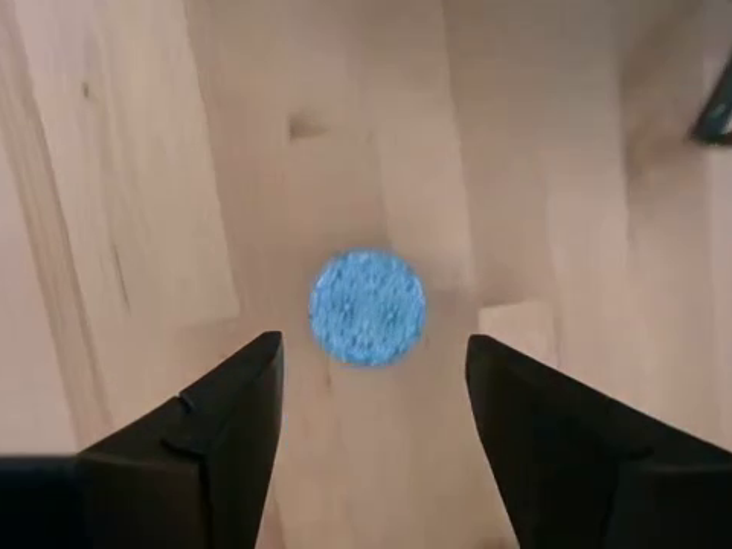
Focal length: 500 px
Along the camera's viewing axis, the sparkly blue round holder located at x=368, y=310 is two hundred fifty-seven millimetres out.
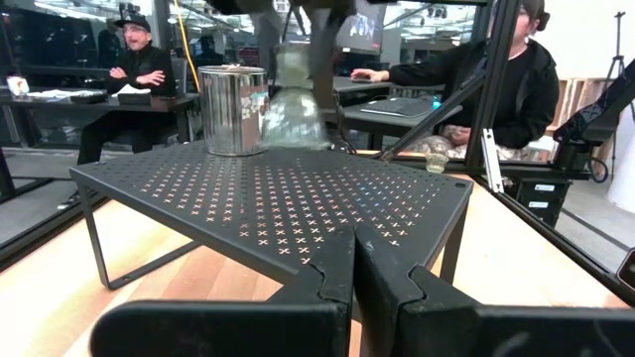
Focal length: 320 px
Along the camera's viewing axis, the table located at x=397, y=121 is one thousand one hundred ninety-eight millimetres out.
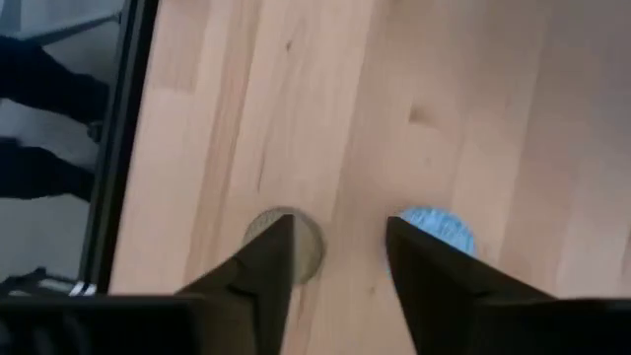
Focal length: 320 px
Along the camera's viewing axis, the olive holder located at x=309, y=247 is two hundred seventy-one millimetres out.
